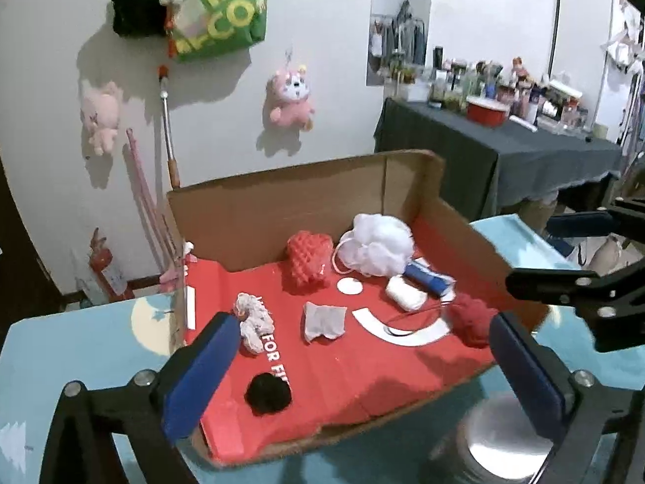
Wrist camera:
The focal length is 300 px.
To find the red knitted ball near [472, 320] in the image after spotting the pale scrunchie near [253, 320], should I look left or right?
right
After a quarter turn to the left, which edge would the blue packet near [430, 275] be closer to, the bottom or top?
top
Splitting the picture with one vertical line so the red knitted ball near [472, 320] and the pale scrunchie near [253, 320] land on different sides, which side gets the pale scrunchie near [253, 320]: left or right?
left
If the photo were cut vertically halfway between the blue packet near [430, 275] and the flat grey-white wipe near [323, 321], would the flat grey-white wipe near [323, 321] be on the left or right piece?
left
